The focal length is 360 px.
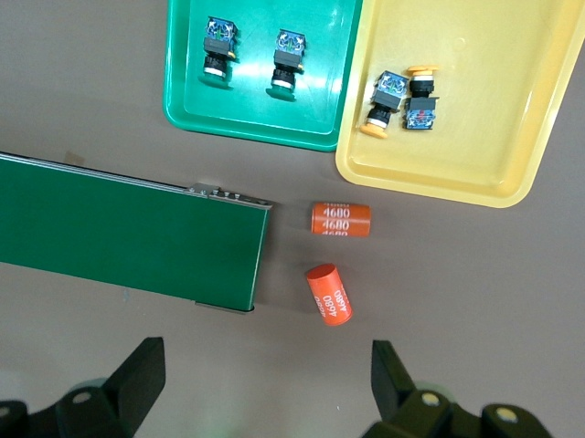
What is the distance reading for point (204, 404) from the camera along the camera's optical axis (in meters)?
0.631

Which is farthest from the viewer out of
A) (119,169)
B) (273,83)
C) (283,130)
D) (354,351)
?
(354,351)

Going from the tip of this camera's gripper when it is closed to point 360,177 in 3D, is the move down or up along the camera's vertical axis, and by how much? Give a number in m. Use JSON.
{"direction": "up", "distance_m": 0.118}

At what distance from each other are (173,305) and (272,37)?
43.3cm

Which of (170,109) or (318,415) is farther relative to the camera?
(318,415)

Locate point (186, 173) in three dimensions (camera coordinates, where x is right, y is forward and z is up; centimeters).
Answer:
(-16.0, 51.8, 6.9)

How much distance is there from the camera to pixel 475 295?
0.542 meters

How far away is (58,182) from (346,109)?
0.389 m

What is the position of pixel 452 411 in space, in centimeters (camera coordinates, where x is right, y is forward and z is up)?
(4.5, 10.0, -5.5)

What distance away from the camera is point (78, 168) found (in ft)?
1.562

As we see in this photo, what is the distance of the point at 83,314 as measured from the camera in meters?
0.595

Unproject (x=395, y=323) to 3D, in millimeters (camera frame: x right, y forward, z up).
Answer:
(161, 564, -165)

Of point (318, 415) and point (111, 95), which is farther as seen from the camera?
point (318, 415)

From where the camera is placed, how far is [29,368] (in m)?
0.632

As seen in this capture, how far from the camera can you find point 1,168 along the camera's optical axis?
0.457 metres

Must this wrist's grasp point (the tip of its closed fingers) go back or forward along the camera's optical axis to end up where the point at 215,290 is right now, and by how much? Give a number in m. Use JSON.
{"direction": "forward", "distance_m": 0.326}

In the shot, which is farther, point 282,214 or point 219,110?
point 282,214

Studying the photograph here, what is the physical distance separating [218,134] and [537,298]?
1.754 feet

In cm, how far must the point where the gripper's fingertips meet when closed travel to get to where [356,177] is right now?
34.9

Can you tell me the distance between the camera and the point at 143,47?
0.476 metres

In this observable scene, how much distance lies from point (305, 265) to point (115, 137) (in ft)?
1.111

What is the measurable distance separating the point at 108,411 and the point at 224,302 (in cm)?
39.9

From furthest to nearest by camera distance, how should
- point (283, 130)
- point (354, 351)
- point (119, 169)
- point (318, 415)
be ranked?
1. point (318, 415)
2. point (354, 351)
3. point (119, 169)
4. point (283, 130)

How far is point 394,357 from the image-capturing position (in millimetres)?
132

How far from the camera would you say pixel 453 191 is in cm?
47.7

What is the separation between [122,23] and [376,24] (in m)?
0.335

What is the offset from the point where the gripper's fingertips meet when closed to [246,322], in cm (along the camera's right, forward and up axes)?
(-6.9, 41.6, -10.8)
